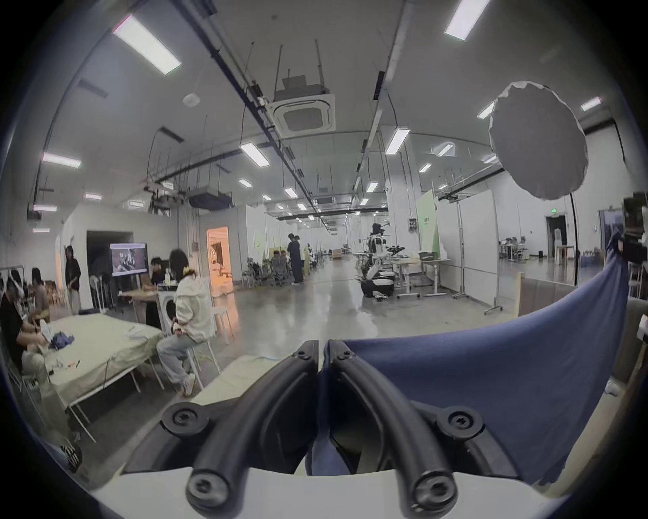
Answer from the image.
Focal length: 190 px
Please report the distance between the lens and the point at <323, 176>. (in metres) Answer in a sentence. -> Seen from the camera, the point at <323, 176> lies at a depth of 8.645 metres.
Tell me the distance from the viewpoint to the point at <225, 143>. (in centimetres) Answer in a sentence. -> From the lens, the point at <225, 143> is about 518.3 centimetres away.
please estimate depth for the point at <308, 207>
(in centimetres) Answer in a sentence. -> The point at <308, 207> is at a depth of 854.0 centimetres.
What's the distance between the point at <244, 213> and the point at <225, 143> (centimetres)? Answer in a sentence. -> The real-world distance between the point at <244, 213> and the point at <225, 143> is approximately 275.0 centimetres.
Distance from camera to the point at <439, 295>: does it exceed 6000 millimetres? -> No.
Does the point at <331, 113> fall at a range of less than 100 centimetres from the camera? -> No.
